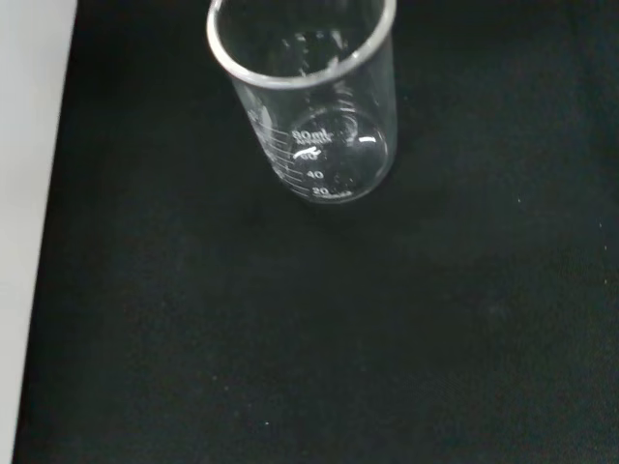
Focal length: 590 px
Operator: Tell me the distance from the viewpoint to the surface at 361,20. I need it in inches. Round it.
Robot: Approx. 7 in
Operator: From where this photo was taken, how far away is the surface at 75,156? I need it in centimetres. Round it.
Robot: Approx. 25 cm
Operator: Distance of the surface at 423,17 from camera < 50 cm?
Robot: Yes
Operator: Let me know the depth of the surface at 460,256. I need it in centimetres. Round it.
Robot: Approx. 21 cm
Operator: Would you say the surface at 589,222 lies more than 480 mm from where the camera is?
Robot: No
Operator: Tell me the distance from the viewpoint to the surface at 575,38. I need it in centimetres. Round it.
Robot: Approx. 24 cm
